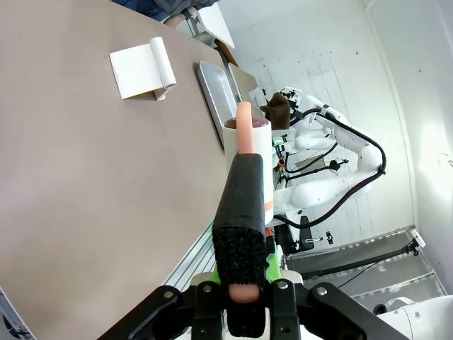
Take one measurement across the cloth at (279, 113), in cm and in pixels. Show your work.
True size ≈ 13.1 cm
Edges: (271, 99), (287, 128)
Apparent size = sqrt((287 - 271)^2 + (128 - 99)^2) = 33 px
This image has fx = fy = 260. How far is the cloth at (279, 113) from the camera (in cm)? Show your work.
Depth = focal length * true size / apparent size = 260 * 13.1 / 33 = 103.2 cm
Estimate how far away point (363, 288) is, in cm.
285.8
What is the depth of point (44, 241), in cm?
24.7
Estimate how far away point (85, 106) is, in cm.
35.9
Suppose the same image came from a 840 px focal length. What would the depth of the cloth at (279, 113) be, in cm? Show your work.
Depth = focal length * true size / apparent size = 840 * 13.1 / 33 = 333.5 cm
